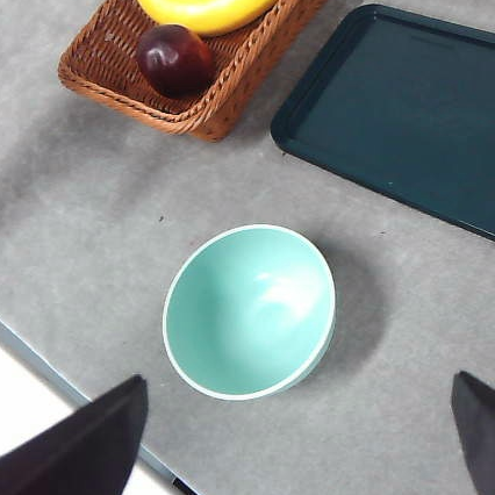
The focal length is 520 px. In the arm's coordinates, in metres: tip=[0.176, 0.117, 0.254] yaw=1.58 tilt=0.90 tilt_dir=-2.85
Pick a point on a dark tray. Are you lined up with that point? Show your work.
Dark tray: at (465, 126)
Going straight down, the gripper lands at: (424, 484)
Offset right in the picture ≈ 0.058 m
Offset up in the picture ≈ 0.253 m
Picture right, in the arm's axes = (cos(yaw), sin(yaw)) = (cos(1.58), sin(1.58)) = (-0.009, 1.000)
Picture up, in the arm's axes = (-sin(yaw), cos(yaw)) = (-1.000, -0.009)
Move = offset right · picture right + offset up · picture up = 0.058 · (-0.009, 1.000) + 0.253 · (-1.000, -0.009) = (-0.254, 0.056) m
Target = tip + move = (0.176, 0.117) + (-0.254, 0.056) = (-0.078, 0.173) m
Distance to move = √((-0.254)² + 0.056²) = 0.260 m
Lined up (within 0.02 m)? 0.260 ≥ 0.02, so no
